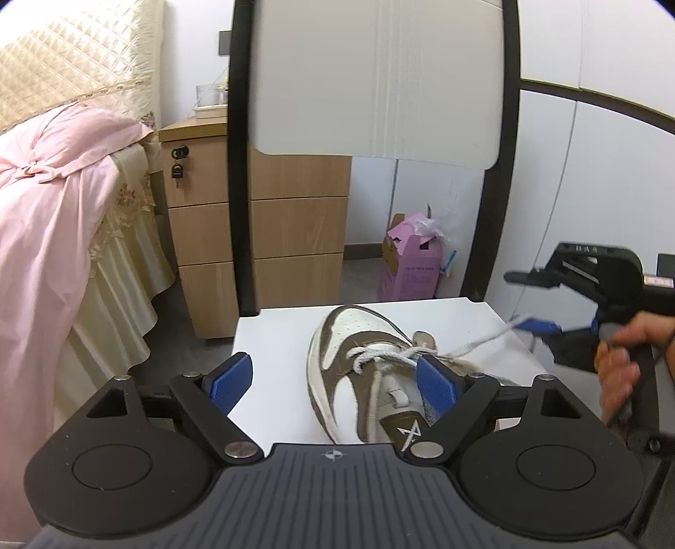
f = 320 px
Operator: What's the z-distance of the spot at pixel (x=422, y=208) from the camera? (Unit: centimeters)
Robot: 99.9cm
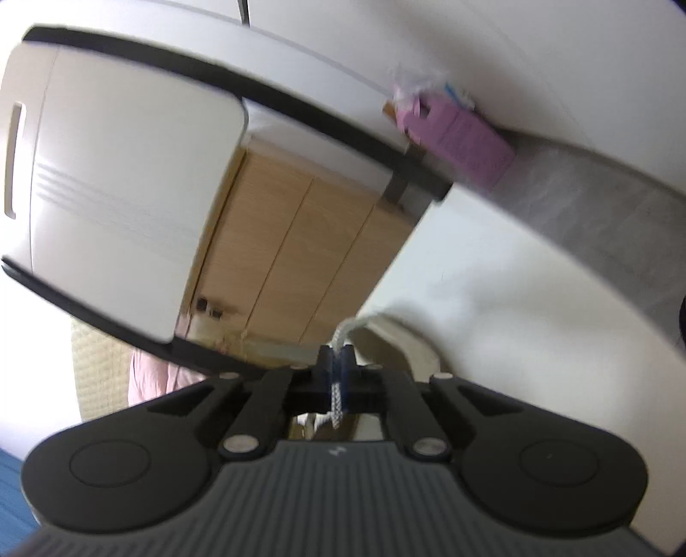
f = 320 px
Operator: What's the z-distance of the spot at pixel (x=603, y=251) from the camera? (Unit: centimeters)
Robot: 43.6cm
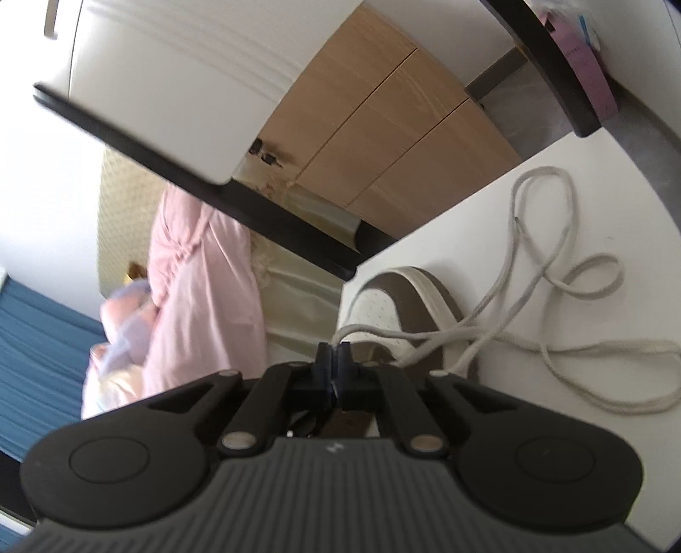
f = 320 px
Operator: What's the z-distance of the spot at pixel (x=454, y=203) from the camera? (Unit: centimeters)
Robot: 72.2cm
